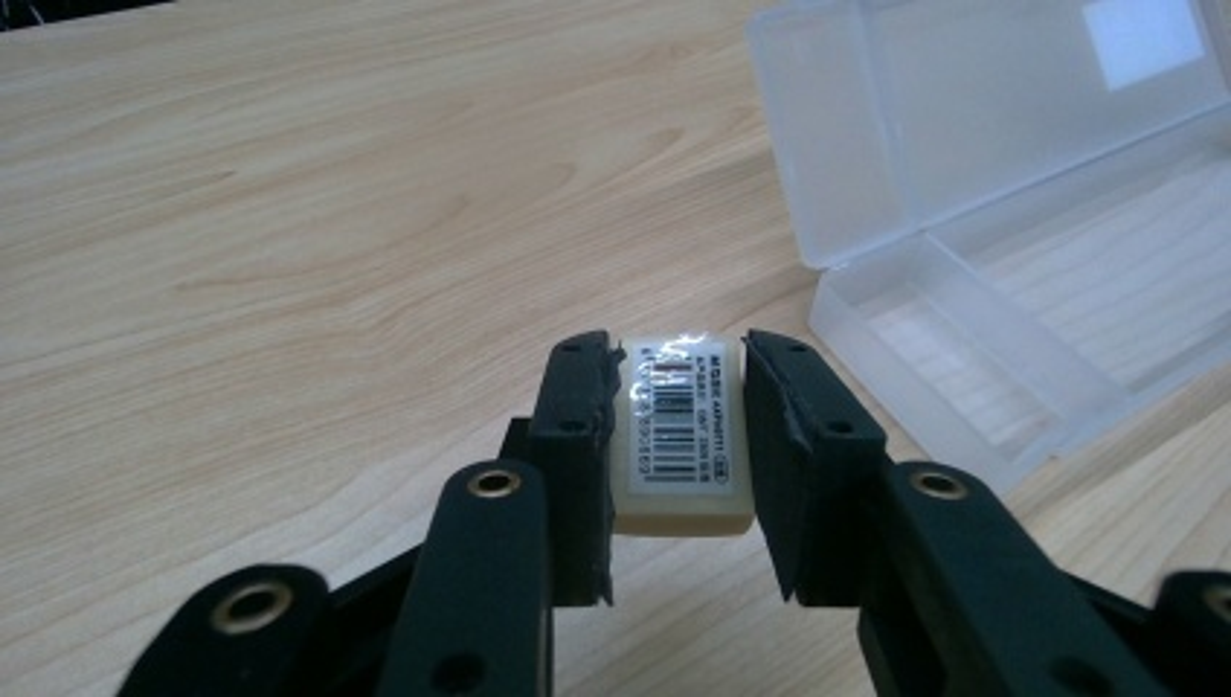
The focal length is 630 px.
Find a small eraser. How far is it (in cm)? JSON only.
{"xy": [680, 477], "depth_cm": 9.4}
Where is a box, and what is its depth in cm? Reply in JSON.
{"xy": [1003, 129], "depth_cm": 20.8}
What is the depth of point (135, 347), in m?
0.19
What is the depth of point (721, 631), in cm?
13.9
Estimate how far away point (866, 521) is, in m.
0.07
